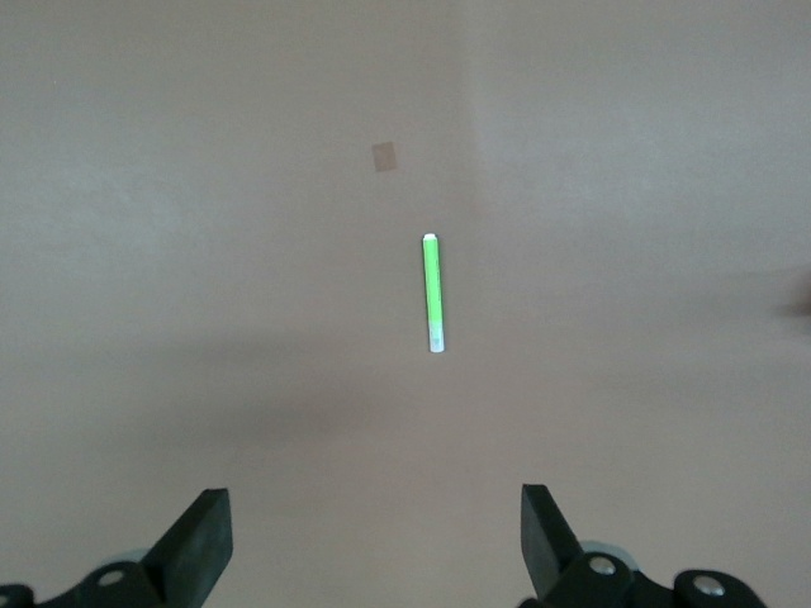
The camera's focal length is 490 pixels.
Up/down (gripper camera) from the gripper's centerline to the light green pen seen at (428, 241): up
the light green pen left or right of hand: right
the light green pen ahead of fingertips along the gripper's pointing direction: 38.9 cm
